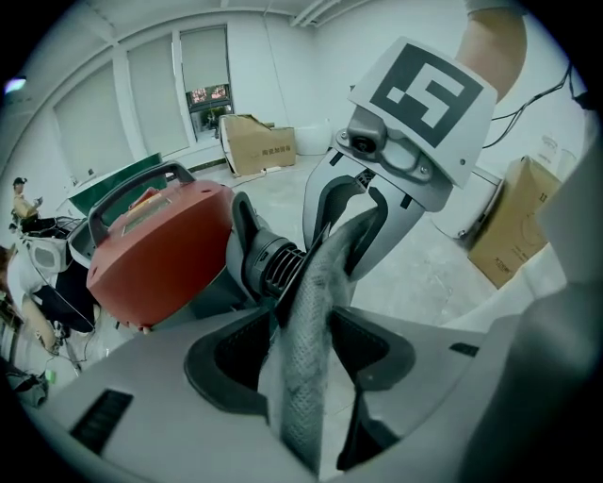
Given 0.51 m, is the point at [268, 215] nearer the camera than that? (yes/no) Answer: no
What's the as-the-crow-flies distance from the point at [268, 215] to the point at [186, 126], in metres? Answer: 2.412 m
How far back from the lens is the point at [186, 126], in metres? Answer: 1.533 m
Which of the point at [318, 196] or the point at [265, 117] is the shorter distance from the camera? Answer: the point at [318, 196]
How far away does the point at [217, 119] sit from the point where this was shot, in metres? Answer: 1.763 m
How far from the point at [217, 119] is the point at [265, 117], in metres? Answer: 0.826 m
